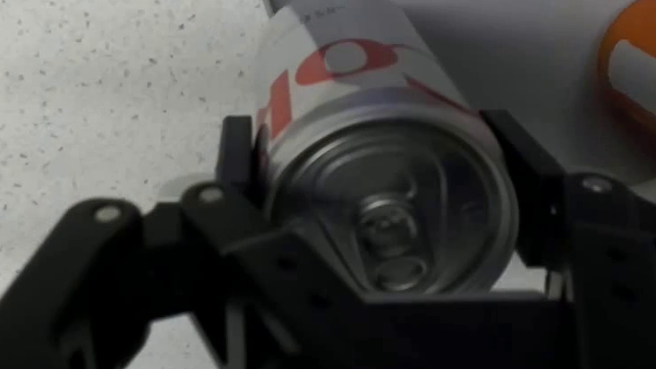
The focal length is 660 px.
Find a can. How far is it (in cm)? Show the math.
Pixel: (385, 177)
Endpoints: (257, 148), (492, 132)
Span in pixels = √((492 − 257)² + (148 − 132)²) = 236 px
Actual span ≈ 5.1 cm
Depth = focal length × actual span / span in pixels = 660 × 5.1 / 236 = 14.3 cm
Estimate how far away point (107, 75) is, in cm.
28.6
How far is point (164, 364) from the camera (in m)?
0.339
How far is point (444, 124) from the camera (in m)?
0.137
